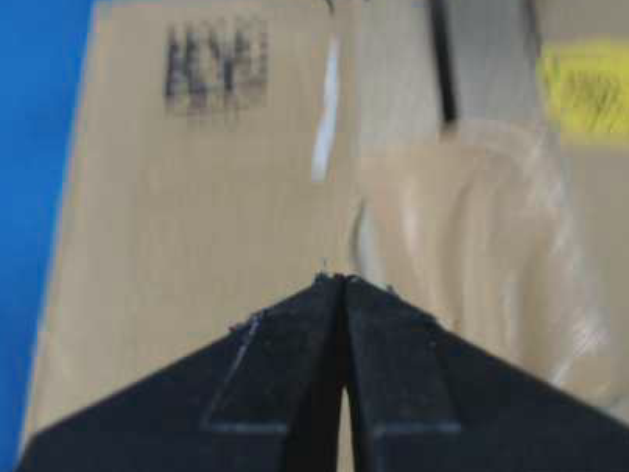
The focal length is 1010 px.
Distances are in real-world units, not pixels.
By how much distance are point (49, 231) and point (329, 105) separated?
0.572 feet

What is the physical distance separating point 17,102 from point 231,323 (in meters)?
0.254

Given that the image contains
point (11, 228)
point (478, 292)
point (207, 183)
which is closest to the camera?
point (478, 292)

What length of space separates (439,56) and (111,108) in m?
0.095

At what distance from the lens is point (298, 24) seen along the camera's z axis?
0.979 feet

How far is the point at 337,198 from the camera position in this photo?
260mm

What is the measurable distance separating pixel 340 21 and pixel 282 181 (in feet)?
0.192

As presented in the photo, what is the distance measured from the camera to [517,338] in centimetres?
23.2

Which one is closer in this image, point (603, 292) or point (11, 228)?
point (603, 292)

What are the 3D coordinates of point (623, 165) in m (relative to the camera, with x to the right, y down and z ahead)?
(0.080, -0.018, 0.260)

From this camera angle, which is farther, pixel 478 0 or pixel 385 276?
pixel 478 0

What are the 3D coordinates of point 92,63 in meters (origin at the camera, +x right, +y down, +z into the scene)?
(-0.066, -0.051, 0.306)

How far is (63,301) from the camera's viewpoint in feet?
0.839

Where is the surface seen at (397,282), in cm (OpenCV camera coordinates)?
(2.0, 1.1, 24.1)

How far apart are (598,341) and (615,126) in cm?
6.5

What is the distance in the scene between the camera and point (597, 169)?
0.258 m

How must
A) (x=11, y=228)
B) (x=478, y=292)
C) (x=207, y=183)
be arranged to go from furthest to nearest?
(x=11, y=228) → (x=207, y=183) → (x=478, y=292)

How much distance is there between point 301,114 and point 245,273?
52 millimetres

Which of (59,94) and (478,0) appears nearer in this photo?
(478,0)

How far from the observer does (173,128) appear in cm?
28.4

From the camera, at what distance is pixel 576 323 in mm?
234

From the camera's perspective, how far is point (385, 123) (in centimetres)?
27.0

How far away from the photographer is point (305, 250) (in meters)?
0.252
